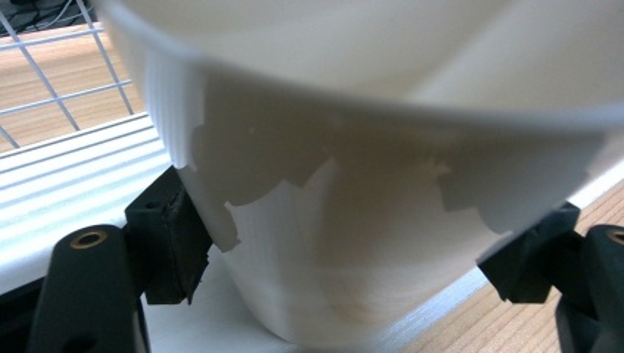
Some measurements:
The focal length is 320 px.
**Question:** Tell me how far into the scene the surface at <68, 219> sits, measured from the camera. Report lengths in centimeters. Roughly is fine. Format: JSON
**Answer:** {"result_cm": 13}

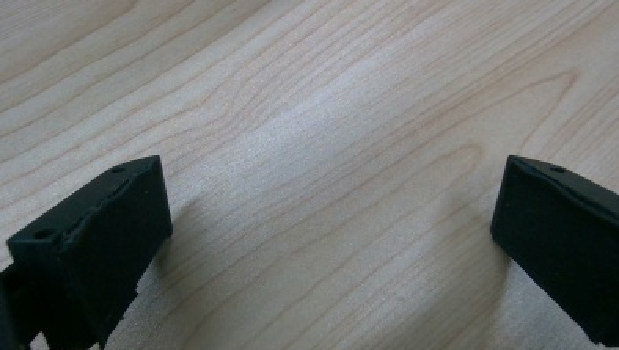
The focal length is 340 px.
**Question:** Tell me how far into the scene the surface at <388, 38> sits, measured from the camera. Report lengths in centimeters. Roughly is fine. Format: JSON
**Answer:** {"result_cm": 13}

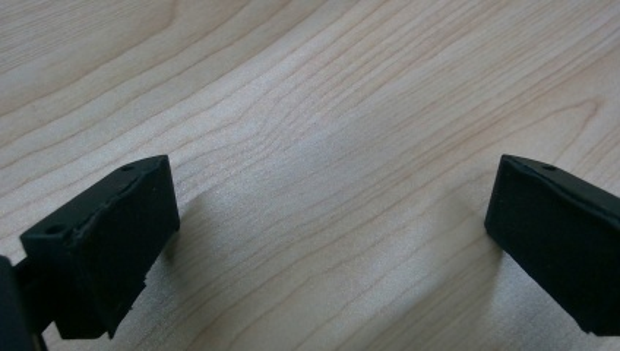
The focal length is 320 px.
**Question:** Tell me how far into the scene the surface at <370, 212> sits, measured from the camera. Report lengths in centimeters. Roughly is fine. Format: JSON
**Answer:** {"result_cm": 10}

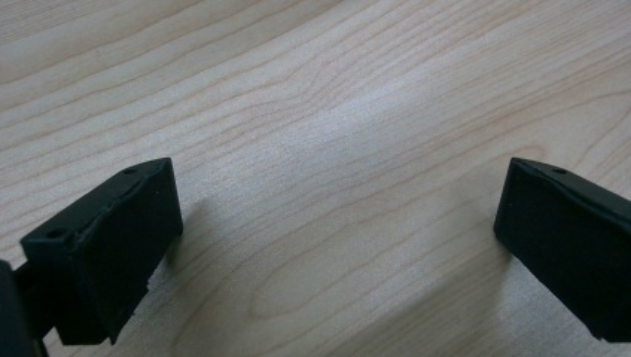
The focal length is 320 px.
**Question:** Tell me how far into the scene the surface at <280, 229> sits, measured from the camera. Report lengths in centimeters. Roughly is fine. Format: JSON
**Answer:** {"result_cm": 10}

